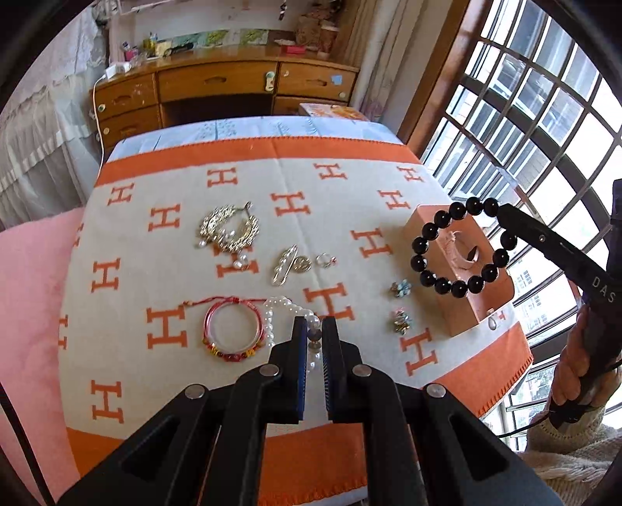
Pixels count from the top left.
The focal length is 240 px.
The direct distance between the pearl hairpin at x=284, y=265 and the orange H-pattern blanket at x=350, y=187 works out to 18.0 cm.
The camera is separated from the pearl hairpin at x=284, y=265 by 26.7 cm.
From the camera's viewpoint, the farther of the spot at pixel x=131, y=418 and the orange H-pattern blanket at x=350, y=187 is the orange H-pattern blanket at x=350, y=187.
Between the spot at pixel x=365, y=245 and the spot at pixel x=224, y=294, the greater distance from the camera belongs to the spot at pixel x=365, y=245.
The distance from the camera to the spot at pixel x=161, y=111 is 71.5 cm.
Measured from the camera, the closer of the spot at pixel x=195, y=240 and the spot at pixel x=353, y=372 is the spot at pixel x=353, y=372.
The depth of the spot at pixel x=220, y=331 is 21.6 cm.
